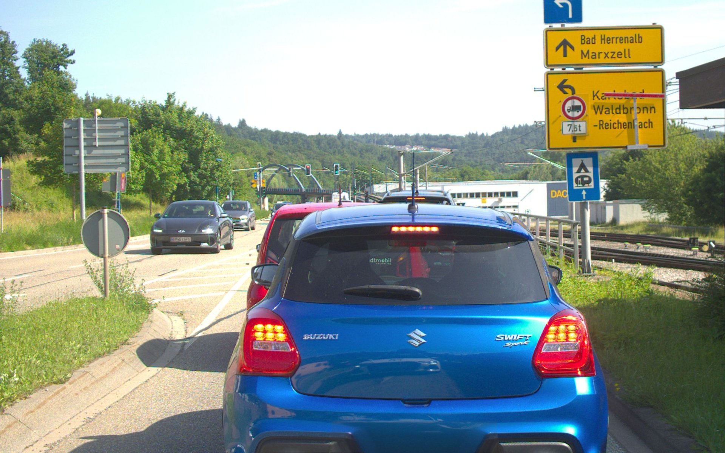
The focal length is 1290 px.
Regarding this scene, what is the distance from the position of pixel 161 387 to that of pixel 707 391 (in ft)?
14.2

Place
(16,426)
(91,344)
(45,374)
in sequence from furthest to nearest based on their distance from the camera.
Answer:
(91,344), (45,374), (16,426)

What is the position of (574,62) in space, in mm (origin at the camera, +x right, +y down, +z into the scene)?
(3216, -2372, 19428)

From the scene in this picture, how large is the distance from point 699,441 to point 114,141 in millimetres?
55073

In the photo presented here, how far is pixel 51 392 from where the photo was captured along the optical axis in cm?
912

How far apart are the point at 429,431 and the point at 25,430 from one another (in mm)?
3548

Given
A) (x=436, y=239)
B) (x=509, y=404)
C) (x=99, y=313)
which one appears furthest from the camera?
(x=99, y=313)

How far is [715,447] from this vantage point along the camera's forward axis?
717cm

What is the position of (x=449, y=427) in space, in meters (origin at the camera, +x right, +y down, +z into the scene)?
(0.38, 0.86, 5.46)

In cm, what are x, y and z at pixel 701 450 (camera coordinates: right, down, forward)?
(194, 129, 736)

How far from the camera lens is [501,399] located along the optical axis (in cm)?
546

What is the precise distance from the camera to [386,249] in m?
5.62

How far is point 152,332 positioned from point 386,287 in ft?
26.3

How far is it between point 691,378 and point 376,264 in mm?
4405

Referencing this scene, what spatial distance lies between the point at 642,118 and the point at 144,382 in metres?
10.9

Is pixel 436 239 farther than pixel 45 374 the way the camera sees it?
No

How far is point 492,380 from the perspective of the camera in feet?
18.1

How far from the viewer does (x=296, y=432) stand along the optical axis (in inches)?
215

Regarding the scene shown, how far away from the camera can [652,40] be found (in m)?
19.3

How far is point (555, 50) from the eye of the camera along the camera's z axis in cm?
1946

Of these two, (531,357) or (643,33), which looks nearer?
(531,357)

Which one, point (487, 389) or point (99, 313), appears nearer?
point (487, 389)

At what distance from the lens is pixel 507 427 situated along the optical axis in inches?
214
